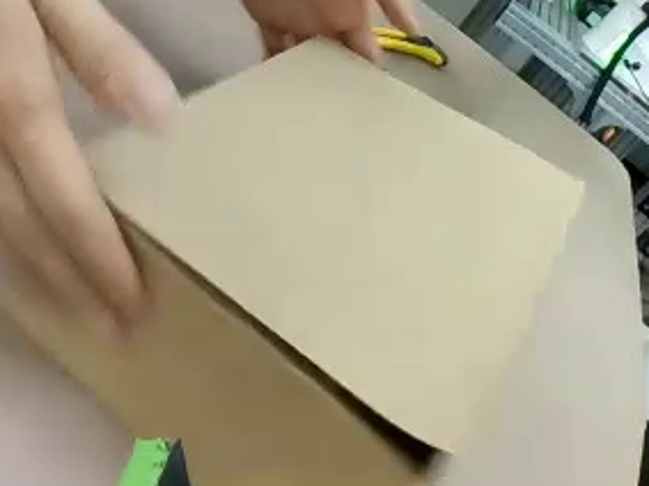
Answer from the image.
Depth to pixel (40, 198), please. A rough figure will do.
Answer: The depth of pixel (40, 198) is 11 inches.
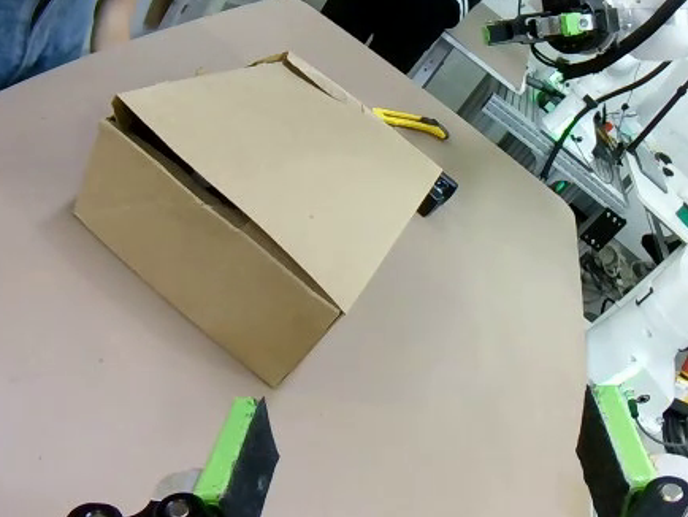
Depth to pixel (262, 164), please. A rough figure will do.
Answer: The depth of pixel (262, 164) is 14 inches.
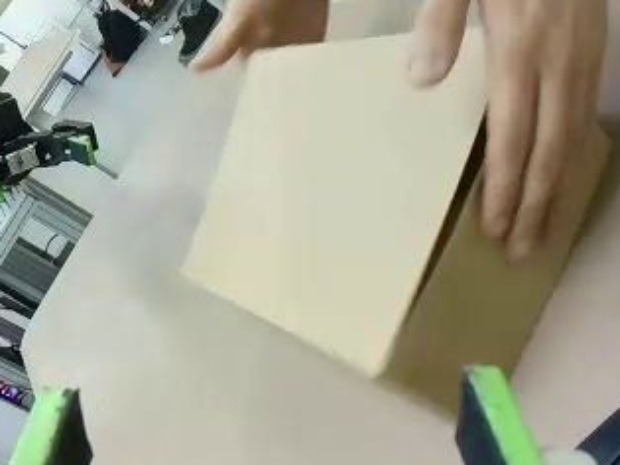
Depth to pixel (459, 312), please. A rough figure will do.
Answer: The depth of pixel (459, 312) is 14 inches.
